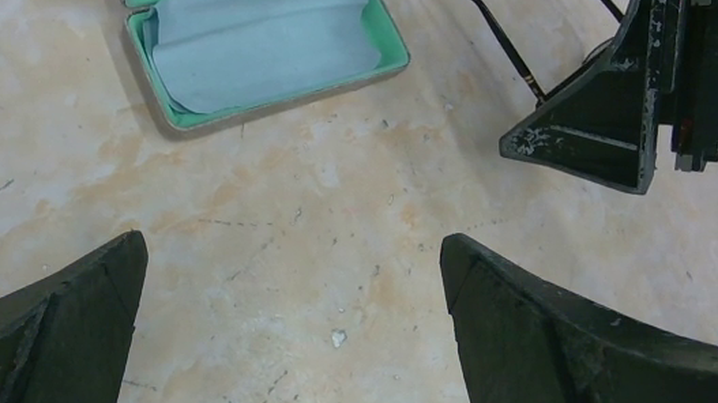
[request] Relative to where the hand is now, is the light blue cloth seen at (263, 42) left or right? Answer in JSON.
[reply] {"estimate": "left"}
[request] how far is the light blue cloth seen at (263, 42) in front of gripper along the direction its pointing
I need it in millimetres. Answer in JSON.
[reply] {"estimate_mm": 163}
